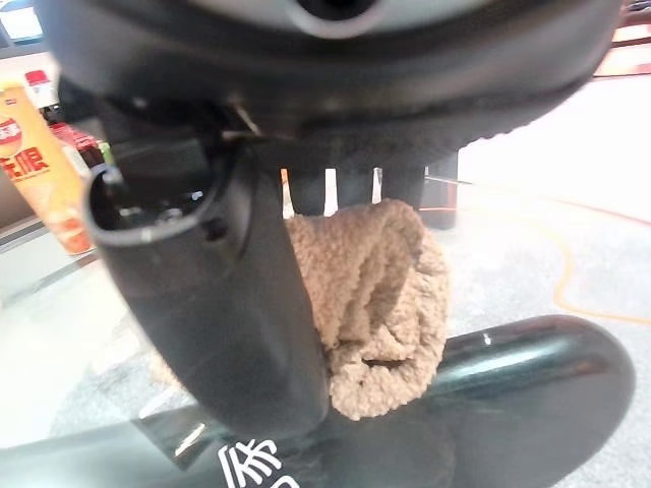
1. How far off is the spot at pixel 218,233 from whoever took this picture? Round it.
Around 6 centimeters
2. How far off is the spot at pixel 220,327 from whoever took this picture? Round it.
Around 7 centimeters
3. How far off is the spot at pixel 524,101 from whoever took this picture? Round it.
Around 5 centimeters
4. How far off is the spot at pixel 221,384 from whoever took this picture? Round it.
Around 7 centimeters
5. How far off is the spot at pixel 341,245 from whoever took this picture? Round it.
Around 9 centimeters
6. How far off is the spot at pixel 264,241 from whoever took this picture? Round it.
Around 7 centimeters
